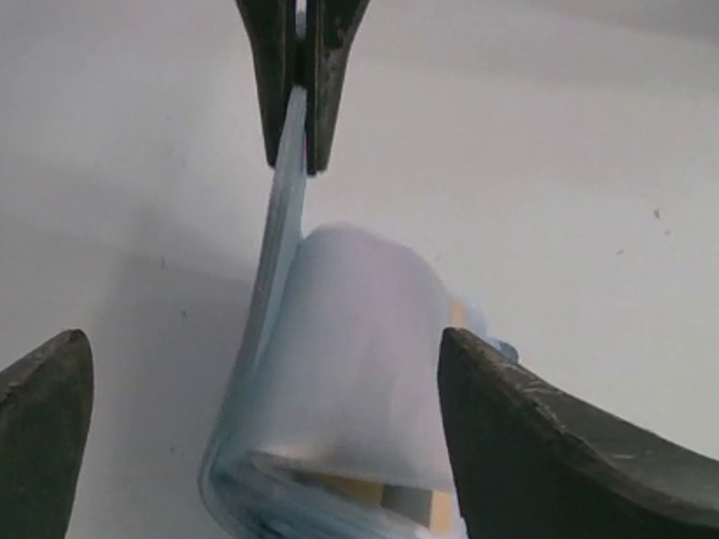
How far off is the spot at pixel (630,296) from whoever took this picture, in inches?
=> Around 10.7 inches
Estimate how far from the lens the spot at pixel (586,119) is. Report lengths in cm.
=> Around 32.1 centimeters
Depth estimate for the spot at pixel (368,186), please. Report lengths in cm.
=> Around 29.2 centimeters
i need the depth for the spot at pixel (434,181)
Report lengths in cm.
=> Around 29.6 centimeters
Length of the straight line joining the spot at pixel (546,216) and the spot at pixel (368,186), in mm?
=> Around 67 millimeters
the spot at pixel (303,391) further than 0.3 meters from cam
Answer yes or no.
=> No
